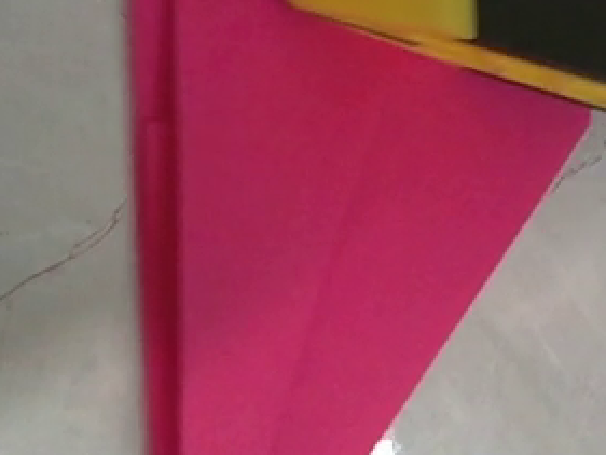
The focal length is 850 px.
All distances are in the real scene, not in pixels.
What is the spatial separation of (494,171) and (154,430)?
7.8 centimetres

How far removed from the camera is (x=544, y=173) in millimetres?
168

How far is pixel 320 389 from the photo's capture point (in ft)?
0.486

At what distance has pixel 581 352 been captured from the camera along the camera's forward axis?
177 millimetres

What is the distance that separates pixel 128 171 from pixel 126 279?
0.016 meters

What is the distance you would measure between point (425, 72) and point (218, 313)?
0.185 feet

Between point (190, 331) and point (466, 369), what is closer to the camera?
point (190, 331)

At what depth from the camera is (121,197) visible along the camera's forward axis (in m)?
0.130

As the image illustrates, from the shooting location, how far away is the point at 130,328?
0.133 m

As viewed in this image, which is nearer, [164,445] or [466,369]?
[164,445]

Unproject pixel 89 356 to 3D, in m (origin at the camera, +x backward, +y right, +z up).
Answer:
(-0.130, -0.031, -0.019)

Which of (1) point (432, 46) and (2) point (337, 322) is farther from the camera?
(2) point (337, 322)

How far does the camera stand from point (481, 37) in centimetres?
10.4

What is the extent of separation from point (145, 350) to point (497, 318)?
0.230 feet

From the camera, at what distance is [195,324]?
0.136 metres

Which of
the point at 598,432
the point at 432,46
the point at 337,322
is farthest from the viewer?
the point at 598,432

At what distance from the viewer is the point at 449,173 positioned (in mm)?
157

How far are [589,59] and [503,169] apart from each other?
63 millimetres

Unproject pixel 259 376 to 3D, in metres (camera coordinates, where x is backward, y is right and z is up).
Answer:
(-0.143, -0.007, -0.025)

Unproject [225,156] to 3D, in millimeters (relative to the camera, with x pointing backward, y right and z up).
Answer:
(-136, -12, 11)

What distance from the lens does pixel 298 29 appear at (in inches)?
5.49

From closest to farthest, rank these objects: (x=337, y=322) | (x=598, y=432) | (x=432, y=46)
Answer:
(x=432, y=46) < (x=337, y=322) < (x=598, y=432)
